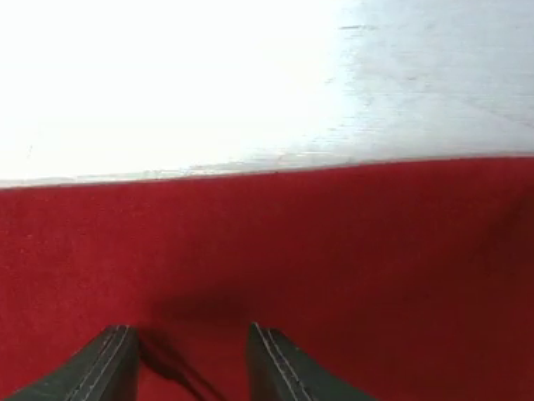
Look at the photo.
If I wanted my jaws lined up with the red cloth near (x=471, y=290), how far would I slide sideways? 6.9 cm to the right.
